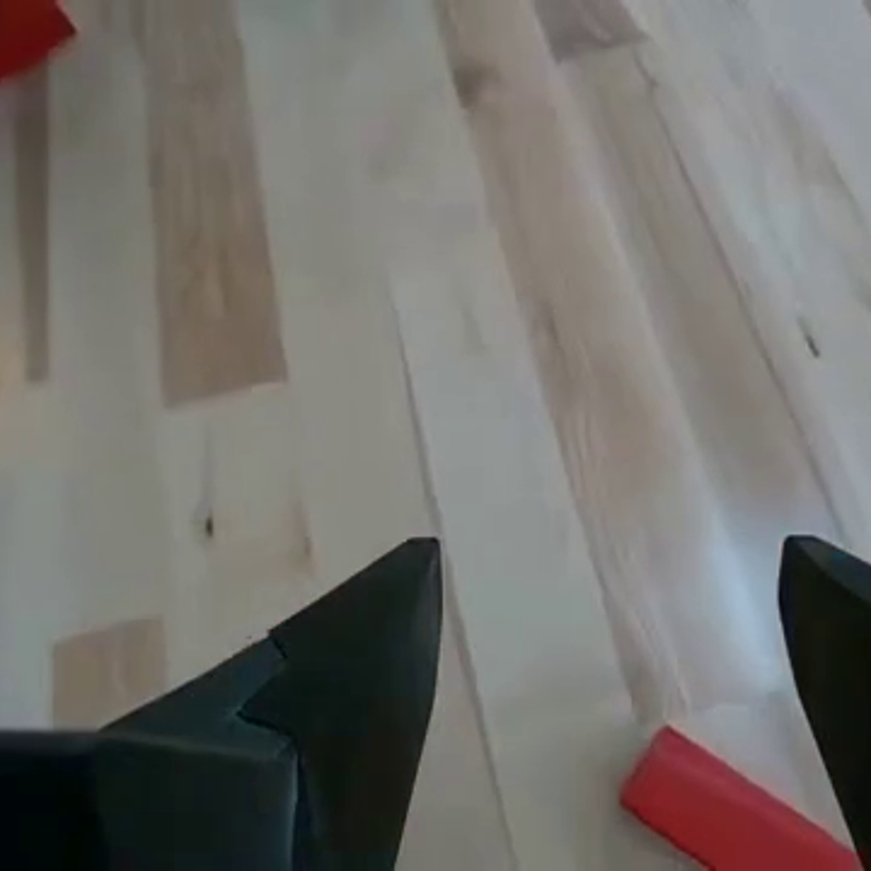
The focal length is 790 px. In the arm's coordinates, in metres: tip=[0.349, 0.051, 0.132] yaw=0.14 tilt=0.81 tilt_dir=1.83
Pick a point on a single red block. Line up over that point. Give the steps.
Single red block: at (731, 799)
Where the gripper would land: (623, 699)
Gap right in the image ~ 0.026 m
Gap up in the image ~ -0.027 m
Image right, in the arm's axes = (cos(yaw), sin(yaw)) = (cos(0.14), sin(0.14)) = (0.990, 0.140)
Image up, in the arm's axes = (-sin(yaw), cos(yaw)) = (-0.140, 0.990)
Move = gap right * image right + gap up * image up = 0.026 * (0.990, 0.140) + (-0.027) * (-0.140, 0.990) = (0.030, -0.023) m
Target = tip + move = (0.349, 0.051) + (0.030, -0.023) = (0.379, 0.028) m
Length of the move = sqrt(0.030**2 + (-0.023)**2) = 0.038 m
Lined up before moving (within 0.02 m)? 0.038 >= 0.02, so no
